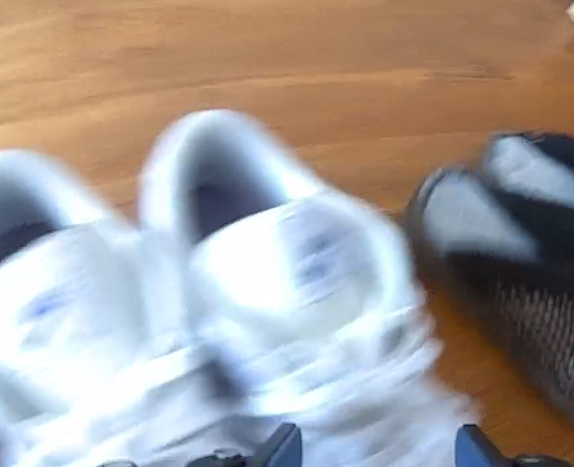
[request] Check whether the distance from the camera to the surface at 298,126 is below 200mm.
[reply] nope
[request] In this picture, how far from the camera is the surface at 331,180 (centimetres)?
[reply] 31.6cm
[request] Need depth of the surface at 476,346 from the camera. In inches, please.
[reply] 10.9in
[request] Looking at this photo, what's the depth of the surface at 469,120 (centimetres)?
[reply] 38.6cm
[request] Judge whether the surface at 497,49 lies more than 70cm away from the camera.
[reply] nope
